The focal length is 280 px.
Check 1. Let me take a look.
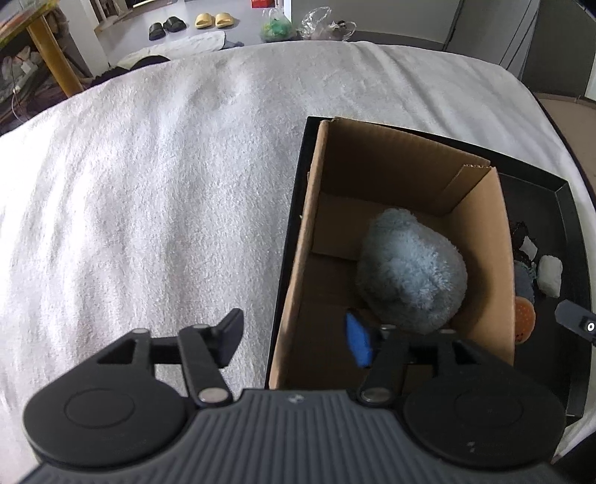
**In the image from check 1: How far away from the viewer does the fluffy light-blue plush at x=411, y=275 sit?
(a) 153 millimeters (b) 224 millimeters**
(a)

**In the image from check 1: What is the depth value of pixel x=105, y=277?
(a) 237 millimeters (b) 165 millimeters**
(a)

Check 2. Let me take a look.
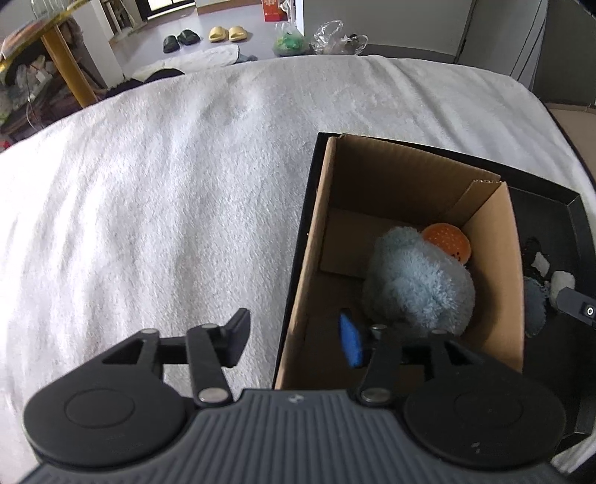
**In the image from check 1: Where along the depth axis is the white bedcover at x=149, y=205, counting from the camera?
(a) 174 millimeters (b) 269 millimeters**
(b)

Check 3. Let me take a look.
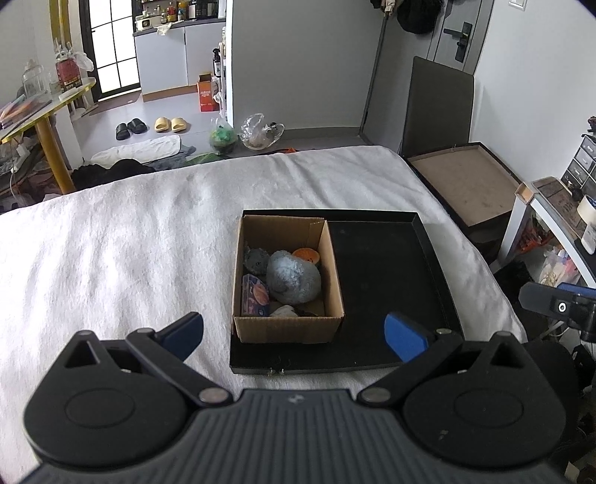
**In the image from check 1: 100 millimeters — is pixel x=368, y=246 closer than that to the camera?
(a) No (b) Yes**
(a)

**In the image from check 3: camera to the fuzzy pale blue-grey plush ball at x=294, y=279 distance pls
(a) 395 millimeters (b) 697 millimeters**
(a)

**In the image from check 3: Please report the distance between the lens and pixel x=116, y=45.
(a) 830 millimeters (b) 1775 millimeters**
(b)

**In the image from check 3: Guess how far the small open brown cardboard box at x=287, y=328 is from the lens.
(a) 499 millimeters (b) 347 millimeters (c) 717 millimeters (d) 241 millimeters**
(b)

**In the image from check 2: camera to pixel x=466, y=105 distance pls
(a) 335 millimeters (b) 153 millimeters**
(a)

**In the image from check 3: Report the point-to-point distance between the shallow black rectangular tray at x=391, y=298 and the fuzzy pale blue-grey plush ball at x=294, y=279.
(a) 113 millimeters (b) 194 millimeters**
(b)

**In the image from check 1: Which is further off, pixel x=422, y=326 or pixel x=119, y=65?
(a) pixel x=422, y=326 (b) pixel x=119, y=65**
(b)

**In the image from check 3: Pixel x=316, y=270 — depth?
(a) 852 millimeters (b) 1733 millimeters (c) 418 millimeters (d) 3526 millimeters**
(c)

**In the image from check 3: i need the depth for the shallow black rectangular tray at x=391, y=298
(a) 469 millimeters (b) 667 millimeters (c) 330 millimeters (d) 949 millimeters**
(a)

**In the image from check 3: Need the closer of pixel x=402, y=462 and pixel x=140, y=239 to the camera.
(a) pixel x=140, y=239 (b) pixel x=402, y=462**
(b)

